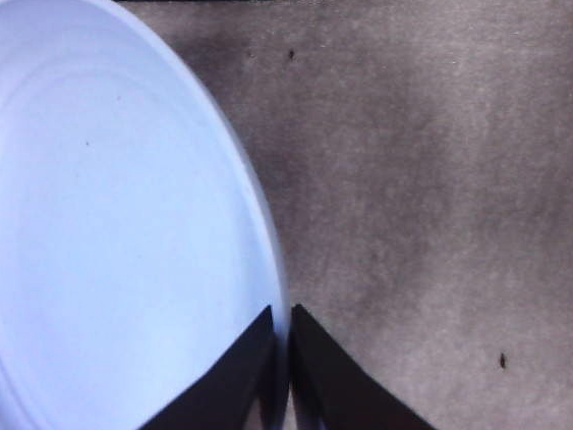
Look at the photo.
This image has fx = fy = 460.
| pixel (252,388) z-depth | 3.1 inches |
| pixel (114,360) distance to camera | 7.1 inches |
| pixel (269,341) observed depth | 3.9 inches |
